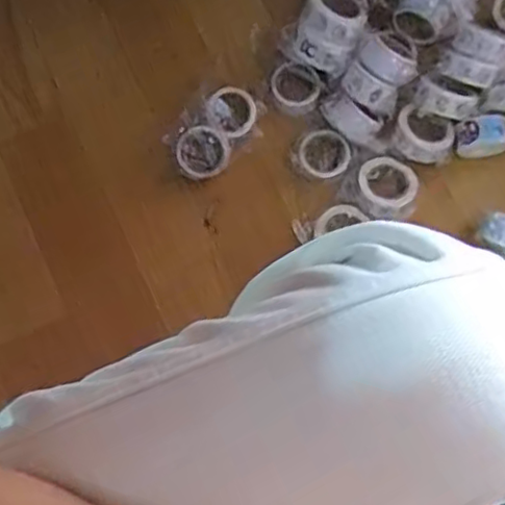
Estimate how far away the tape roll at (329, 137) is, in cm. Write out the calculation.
Edge pixels: (295, 155), (351, 155)
Real size ≈ 5.7 cm
Size in pixels = 351 − 295 = 56 px
Focal length ≈ 660 px
Distance = focal length × real size ÷ size in pixels = 660 × 5.7 ÷ 56 = 67.2 cm
